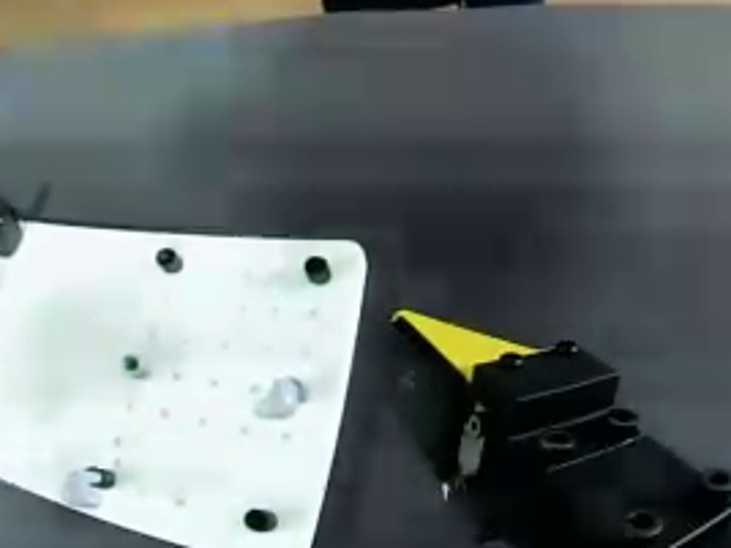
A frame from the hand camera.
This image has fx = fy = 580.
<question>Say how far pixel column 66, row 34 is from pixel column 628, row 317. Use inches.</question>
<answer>79.2</answer>
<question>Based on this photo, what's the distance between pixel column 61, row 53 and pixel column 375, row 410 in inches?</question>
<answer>15.5</answer>
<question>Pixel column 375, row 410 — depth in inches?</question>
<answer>10.2</answer>
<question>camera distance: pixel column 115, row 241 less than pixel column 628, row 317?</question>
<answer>no</answer>
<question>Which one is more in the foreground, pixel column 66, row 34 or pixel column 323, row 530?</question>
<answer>pixel column 323, row 530</answer>
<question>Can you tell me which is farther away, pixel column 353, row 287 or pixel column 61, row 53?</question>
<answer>pixel column 61, row 53</answer>
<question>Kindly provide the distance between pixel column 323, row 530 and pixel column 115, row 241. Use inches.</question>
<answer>7.8</answer>
